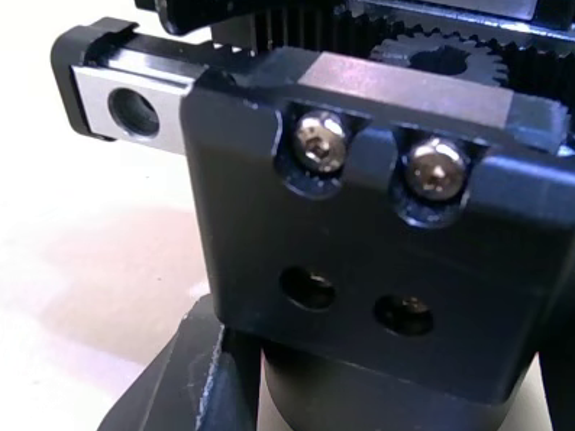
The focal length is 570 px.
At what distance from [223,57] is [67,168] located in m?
0.096

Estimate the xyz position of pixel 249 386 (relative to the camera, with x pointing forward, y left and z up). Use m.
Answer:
(0.077, 0.005, -0.023)

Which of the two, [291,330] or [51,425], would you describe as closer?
[291,330]

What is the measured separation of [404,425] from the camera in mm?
73

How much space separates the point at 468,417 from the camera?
73 mm

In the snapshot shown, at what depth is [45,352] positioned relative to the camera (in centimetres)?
10.8

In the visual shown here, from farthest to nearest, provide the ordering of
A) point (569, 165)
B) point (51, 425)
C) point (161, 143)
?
point (51, 425) → point (161, 143) → point (569, 165)

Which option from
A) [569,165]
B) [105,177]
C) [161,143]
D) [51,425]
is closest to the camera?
[569,165]

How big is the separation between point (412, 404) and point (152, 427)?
0.104ft

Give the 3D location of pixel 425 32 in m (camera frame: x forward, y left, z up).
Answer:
(0.075, -0.018, 0.024)

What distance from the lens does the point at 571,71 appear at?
7.1 cm

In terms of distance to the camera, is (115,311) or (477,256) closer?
(477,256)

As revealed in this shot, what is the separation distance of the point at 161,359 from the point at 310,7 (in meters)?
0.049

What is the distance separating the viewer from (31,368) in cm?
10.6

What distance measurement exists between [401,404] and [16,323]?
0.079 meters

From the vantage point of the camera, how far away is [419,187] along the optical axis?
0.169 ft

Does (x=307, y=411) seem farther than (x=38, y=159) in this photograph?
No

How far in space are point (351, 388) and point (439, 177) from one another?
0.114 ft

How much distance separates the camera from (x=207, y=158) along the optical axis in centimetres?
5.6

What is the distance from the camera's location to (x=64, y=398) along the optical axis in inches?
3.96

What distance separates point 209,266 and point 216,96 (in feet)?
0.062

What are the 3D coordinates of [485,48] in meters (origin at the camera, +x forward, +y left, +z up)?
(0.071, -0.025, 0.021)

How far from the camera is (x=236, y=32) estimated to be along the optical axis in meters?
0.078
